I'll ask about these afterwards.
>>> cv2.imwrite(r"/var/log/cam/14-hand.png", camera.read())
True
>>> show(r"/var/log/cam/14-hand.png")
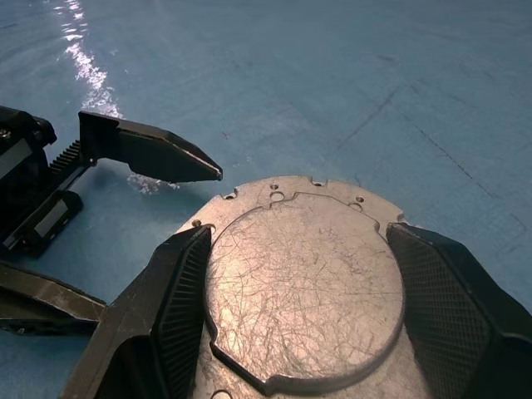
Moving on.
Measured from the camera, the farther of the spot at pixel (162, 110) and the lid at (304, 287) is the spot at pixel (162, 110).
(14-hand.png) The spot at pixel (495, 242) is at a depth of 0.147 m.
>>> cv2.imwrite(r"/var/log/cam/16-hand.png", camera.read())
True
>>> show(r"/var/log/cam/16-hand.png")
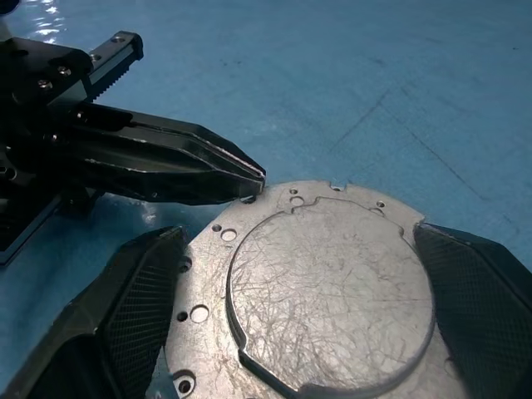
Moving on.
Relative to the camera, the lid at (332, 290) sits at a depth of 0.086 m.
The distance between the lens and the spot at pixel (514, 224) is 0.152 m.
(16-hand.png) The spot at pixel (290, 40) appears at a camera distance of 0.270 m.
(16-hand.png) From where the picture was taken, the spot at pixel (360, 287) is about 0.086 m away.
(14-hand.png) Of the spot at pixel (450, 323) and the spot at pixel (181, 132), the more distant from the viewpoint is the spot at pixel (181, 132).
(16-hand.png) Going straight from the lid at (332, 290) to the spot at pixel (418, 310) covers 0.021 m.
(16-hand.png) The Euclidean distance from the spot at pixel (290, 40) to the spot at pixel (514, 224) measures 0.209 m.
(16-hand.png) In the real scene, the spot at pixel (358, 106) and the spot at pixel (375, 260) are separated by 0.146 m, point to point.
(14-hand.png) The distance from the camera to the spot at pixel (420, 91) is 0.222 m.
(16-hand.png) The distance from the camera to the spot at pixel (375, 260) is 0.091 m.
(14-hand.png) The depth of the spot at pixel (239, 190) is 0.121 m.
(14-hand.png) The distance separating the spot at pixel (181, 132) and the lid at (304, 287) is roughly 0.151 m.
